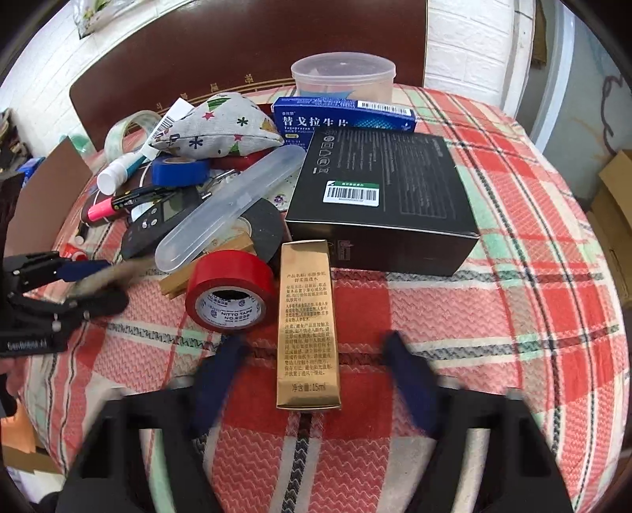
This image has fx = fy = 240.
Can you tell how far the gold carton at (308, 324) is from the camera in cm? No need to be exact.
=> Roughly 10 centimeters.
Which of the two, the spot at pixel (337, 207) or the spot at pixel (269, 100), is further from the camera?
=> The spot at pixel (269, 100).
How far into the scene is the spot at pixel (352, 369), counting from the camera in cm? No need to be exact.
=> Roughly 11 centimeters.
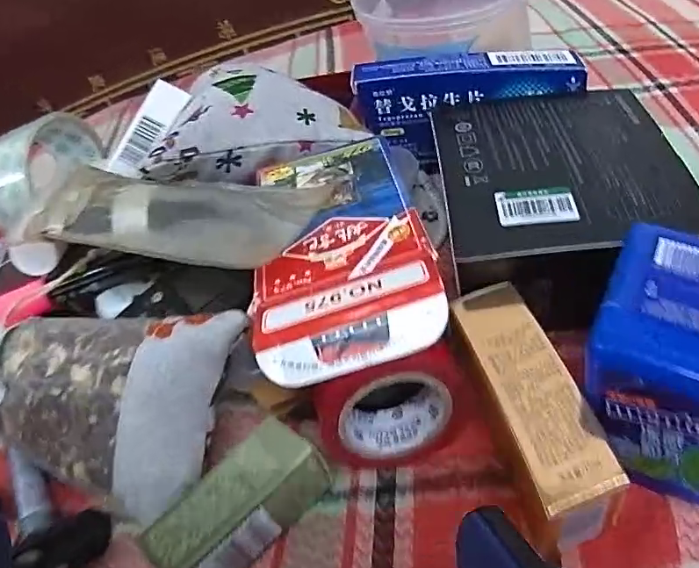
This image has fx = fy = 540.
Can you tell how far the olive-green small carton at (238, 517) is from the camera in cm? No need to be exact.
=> Roughly 14 centimeters.
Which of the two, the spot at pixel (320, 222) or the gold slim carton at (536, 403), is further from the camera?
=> The spot at pixel (320, 222).
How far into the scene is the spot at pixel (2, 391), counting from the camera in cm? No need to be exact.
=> Roughly 18 centimeters.
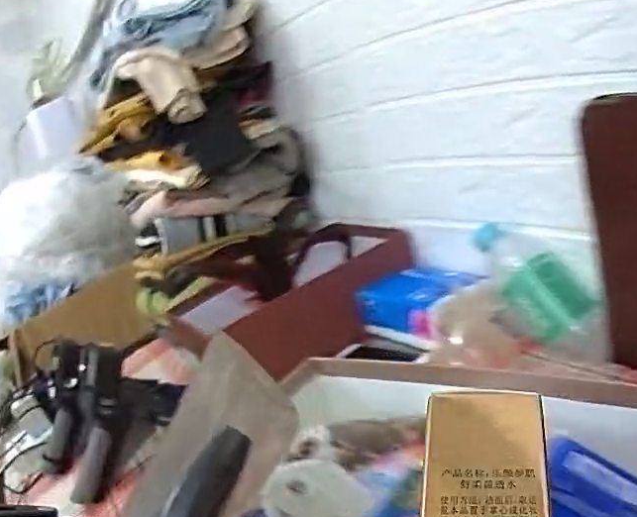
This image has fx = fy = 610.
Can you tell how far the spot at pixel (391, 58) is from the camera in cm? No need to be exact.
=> Roughly 67 centimeters.
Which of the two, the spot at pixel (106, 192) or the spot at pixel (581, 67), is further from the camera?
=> The spot at pixel (106, 192).
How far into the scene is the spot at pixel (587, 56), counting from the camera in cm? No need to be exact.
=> Roughly 46 centimeters.
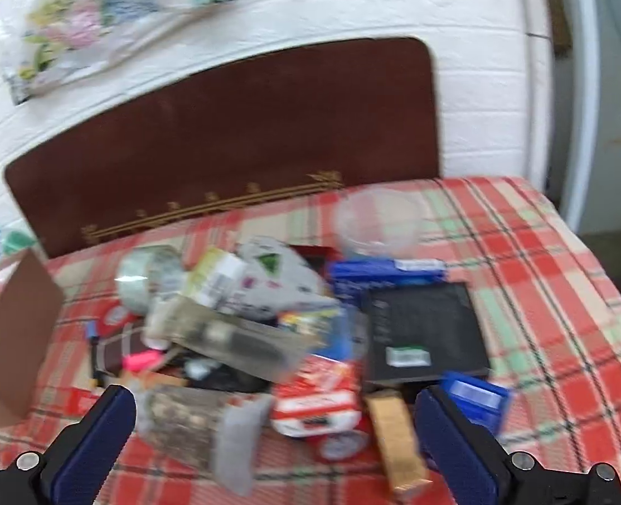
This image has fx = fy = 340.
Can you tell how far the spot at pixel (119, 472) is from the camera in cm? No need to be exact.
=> Roughly 23 centimeters.
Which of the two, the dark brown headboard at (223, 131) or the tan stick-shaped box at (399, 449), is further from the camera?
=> The dark brown headboard.
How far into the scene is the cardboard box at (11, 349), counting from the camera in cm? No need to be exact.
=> Roughly 31 centimeters.
